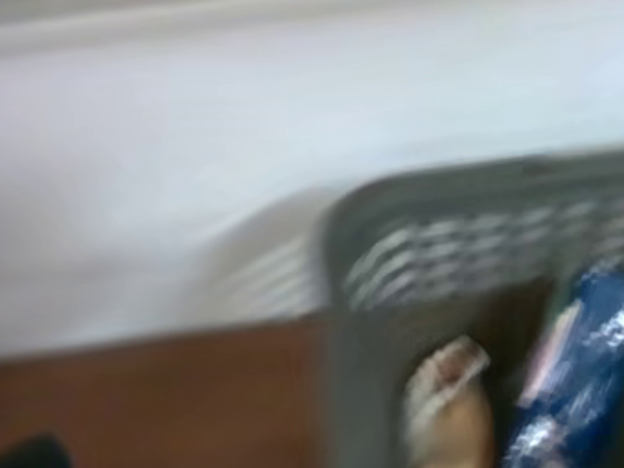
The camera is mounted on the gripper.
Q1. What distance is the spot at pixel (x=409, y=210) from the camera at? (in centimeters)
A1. 43.1 centimeters

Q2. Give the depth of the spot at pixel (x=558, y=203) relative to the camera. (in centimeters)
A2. 42.5 centimeters

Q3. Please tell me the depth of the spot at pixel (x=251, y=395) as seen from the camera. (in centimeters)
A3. 65.5 centimeters

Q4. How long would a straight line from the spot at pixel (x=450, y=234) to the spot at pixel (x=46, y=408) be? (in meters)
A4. 0.501 meters

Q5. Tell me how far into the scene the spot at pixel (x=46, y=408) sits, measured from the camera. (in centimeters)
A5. 69.6 centimeters

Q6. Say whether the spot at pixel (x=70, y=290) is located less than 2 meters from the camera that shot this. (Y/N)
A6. Y

